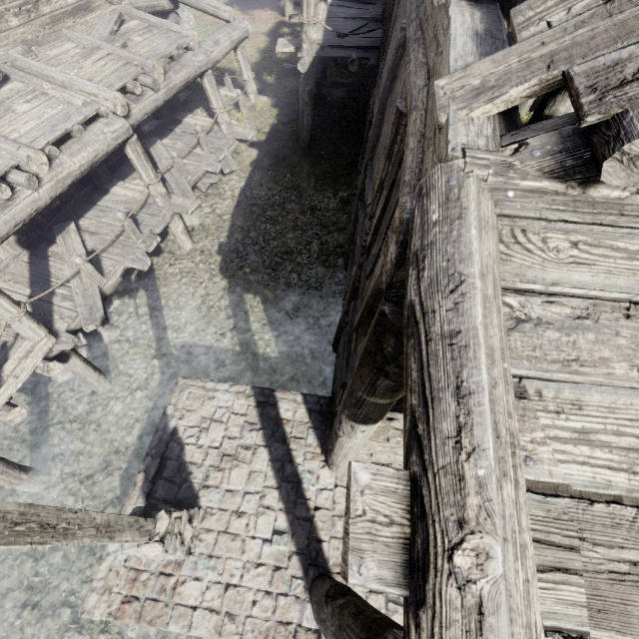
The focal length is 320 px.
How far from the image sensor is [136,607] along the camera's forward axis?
16.4 feet

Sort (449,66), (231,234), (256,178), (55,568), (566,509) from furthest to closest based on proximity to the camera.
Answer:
(256,178) → (231,234) → (55,568) → (449,66) → (566,509)

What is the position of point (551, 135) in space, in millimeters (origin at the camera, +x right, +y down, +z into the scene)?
(1068, -847, 1470)

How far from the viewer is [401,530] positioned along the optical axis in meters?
1.18

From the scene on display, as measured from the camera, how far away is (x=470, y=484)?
1.06 m

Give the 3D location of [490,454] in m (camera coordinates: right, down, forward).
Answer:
(0.58, 0.46, 1.08)

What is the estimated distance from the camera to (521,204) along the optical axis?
1520 mm

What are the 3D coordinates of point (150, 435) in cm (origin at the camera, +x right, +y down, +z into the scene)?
(-409, 281, 771)

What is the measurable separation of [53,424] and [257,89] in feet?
45.7

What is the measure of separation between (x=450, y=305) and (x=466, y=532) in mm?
804

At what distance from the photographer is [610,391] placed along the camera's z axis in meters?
1.30

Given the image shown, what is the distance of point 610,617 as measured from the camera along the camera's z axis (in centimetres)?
106

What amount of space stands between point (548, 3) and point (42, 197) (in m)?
7.78

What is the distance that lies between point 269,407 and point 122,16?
1107 cm

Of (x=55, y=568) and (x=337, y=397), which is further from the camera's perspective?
(x=55, y=568)

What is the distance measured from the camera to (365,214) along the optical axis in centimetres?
625

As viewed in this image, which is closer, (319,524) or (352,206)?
(319,524)

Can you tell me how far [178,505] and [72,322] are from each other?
14.7 feet

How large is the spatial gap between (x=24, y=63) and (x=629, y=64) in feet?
33.5

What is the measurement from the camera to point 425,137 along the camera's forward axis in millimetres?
2201

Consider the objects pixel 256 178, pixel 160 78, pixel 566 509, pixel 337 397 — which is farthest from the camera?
pixel 256 178

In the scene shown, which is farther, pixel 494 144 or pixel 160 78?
pixel 160 78

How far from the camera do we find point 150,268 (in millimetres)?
10055
